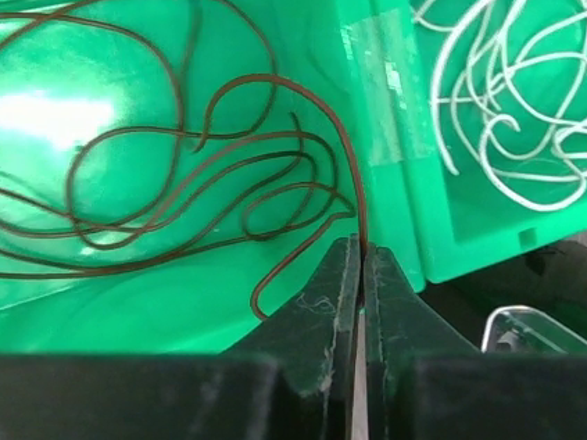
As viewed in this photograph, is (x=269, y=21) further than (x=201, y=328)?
Yes

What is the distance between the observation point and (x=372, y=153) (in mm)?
165

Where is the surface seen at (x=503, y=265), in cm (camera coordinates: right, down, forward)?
(8.4, 1.8, 23.2)

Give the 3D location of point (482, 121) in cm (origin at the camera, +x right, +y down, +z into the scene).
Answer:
(8.1, -4.2, 24.7)

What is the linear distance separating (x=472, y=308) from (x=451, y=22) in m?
0.116

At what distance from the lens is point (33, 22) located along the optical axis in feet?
0.676

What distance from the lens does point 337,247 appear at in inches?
5.45

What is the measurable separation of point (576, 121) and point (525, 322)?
0.098 meters

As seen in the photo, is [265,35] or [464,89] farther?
[464,89]

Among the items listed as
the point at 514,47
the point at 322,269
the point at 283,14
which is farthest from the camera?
the point at 514,47

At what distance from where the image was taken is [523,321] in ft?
0.650

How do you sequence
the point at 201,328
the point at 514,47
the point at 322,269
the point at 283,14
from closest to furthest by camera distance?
1. the point at 322,269
2. the point at 201,328
3. the point at 283,14
4. the point at 514,47

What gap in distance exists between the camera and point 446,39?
0.781 feet

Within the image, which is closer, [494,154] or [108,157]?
[108,157]

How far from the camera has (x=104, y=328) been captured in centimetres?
19.6

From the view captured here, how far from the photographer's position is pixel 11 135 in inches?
8.50

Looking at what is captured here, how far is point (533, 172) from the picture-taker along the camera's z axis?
216 mm

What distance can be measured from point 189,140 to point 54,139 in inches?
1.78

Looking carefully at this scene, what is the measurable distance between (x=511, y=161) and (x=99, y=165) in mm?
163

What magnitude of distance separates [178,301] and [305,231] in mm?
58

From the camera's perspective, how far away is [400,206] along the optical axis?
0.170 meters

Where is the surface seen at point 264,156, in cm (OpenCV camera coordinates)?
(-1.0, -2.5, 23.2)
